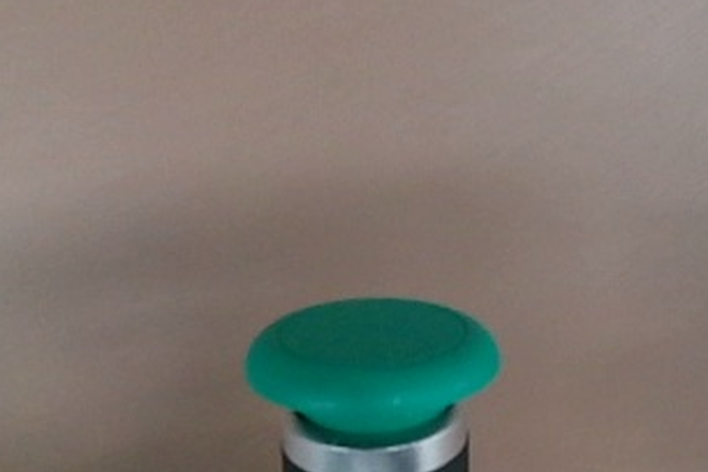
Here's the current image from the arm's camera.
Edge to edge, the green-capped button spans four centimetres.
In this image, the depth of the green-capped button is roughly thirteen centimetres.
